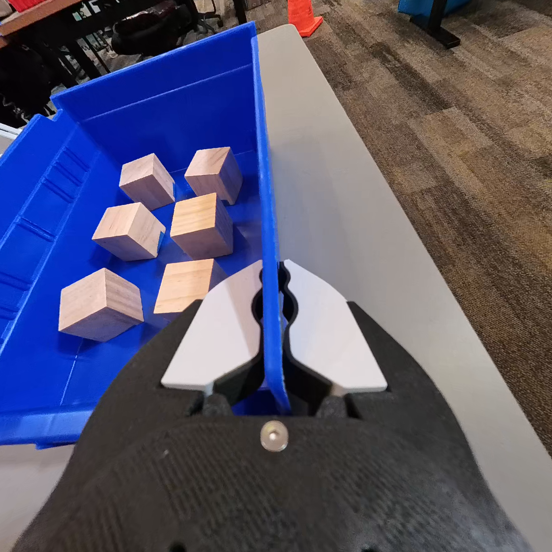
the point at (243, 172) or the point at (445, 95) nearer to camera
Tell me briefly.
The point at (243, 172) is closest.
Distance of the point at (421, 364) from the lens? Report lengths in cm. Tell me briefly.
Around 14.1 cm.
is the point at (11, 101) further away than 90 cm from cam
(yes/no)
yes
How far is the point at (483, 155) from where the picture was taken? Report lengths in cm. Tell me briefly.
About 104.6 cm from the camera.
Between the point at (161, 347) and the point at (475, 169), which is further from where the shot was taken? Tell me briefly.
The point at (475, 169) is further away.
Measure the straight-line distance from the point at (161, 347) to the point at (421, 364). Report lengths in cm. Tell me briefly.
14.6 cm
